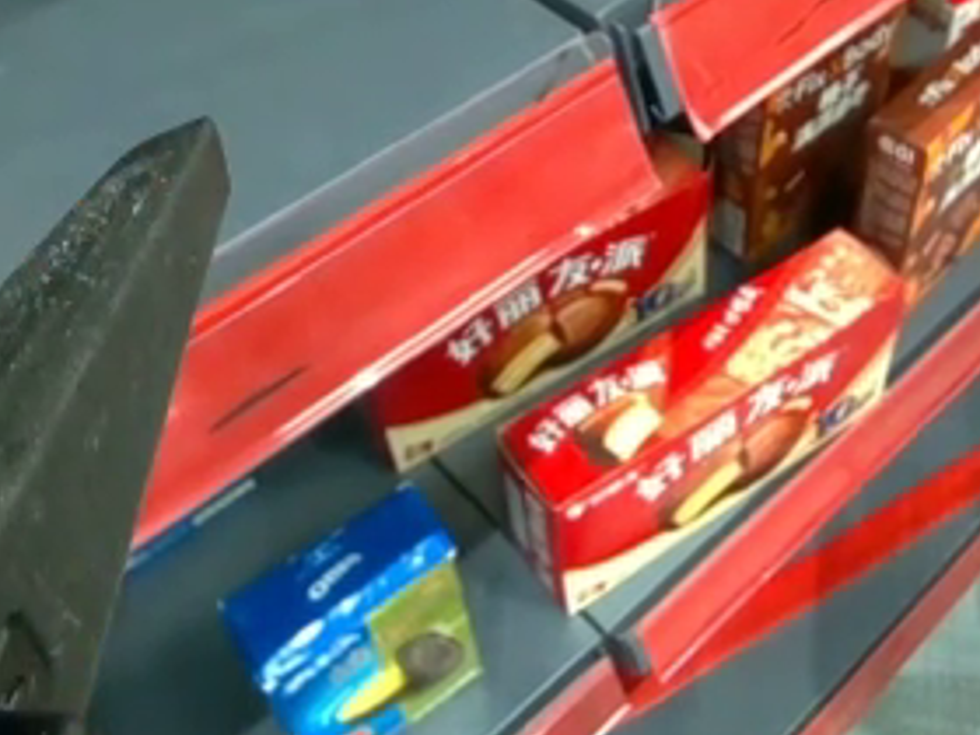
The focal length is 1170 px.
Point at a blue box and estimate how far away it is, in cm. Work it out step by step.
Position in the image: (351, 628)
Opposite edges: (268, 698), (457, 578)
Span in pixels = sqrt((457 - 268)**2 + (698 - 578)**2) = 224 px
Actual span ~ 9.1 cm
Depth = focal length * actual span / span in pixels = 1170 * 9.1 / 224 = 47.5 cm
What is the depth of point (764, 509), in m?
0.647
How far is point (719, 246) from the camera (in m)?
0.778
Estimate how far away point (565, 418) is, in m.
0.573
